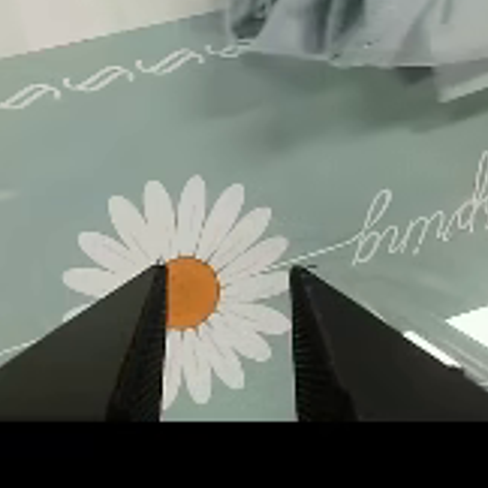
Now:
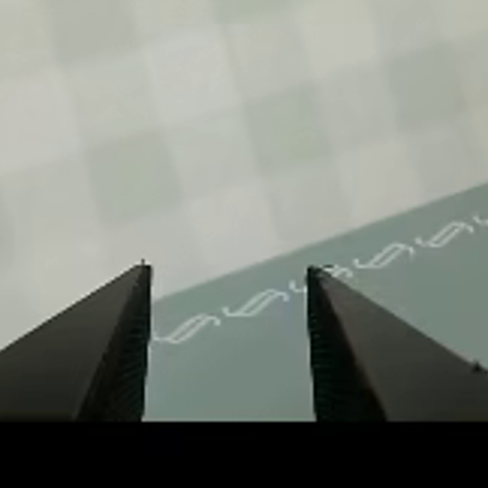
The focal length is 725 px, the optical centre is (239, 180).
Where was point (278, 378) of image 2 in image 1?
[250, 119]
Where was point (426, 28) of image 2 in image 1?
out of view
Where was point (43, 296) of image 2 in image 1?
[25, 8]
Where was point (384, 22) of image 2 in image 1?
out of view
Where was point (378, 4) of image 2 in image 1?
out of view
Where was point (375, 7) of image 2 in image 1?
out of view
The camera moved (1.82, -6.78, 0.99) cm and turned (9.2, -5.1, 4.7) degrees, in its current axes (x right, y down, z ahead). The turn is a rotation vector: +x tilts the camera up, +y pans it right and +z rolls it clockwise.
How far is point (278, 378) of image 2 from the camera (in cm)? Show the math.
In image 1: (250, 119)
Lens distortion: small
With the camera's turn undone = (250, 119) rotated by (-9.2, 5.1, -4.7) degrees = (315, 232)
Shift in y = 232 - 378 = -146 px
Pixels from centre = 232 - 180 = 52 px
Depth = (focal length × move down - pixels from centre × move ahead) / shift = (725 × (-6.78) - 52 × 0.99) / (-146) = (-4915.5 - 51.48) / (-146) = -4966.98 / (-146) = 34.0 cm
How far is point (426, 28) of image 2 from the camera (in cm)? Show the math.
In image 1: out of view, so can't triangulate
Depth ≈ 37.0 cm
